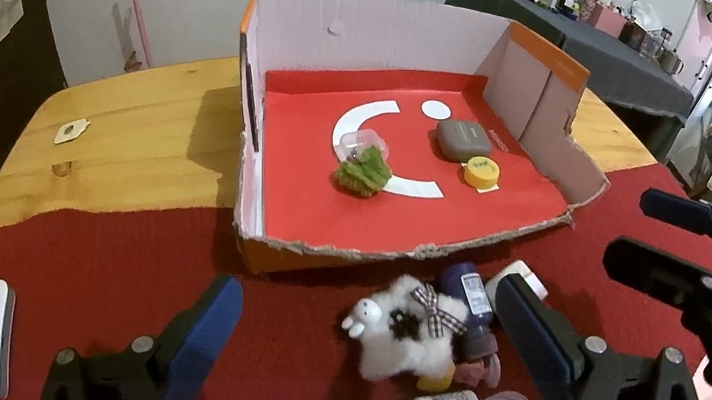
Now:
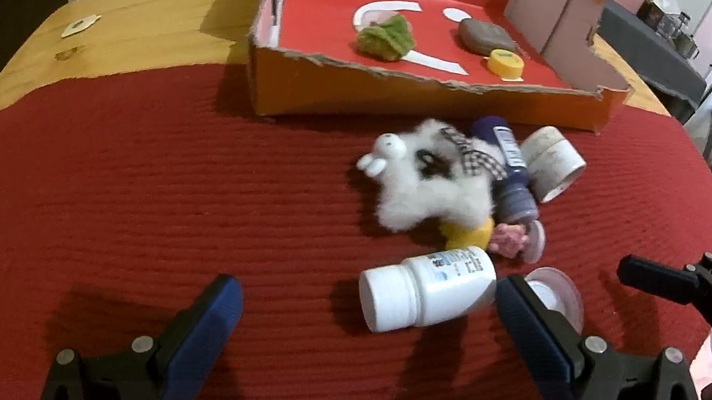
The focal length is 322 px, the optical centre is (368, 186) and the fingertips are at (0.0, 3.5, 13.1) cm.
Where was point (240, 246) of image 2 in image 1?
[253, 396]
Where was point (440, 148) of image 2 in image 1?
[411, 308]
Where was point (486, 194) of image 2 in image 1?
[448, 351]
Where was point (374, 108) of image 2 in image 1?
[353, 265]
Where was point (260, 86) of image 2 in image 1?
[250, 258]
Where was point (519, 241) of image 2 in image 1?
[479, 374]
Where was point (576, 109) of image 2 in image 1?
[546, 227]
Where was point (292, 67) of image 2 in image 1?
[276, 253]
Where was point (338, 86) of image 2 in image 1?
[319, 261]
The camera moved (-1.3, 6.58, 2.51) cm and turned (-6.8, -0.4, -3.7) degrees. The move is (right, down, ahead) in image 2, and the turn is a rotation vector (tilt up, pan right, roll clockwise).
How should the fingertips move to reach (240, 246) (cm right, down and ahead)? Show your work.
Same point in image 1: (253, 396)
Lens distortion: too large to triangulate
Estimated depth ≈ 12.5 cm
Right of the camera ≈ -5.3 cm
Down from the camera ≈ 2.5 cm
Offset = (right, down, depth) - fingertips = (-5.3, 2.5, 12.5) - (0.0, 3.5, 13.1) = (-5.3, -1.0, -0.6) cm
Between the fingers? no
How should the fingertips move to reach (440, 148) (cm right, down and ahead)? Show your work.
Same point in image 1: (411, 308)
Lens distortion: too large to triangulate
Estimated depth ≈ 14.6 cm
Right of the camera = (x - centre x) · depth / focal length = (440 - 368) · 14.6 / 322 = 3.3 cm
Down from the camera = (y - centre y) · depth / focal length = (148 - 186) · 14.6 / 322 = -1.7 cm
Offset = (right, down, depth) - fingertips = (3.3, -1.7, 14.6) - (0.0, 3.5, 13.1) = (3.3, -5.2, 1.5) cm
Between the fingers? no
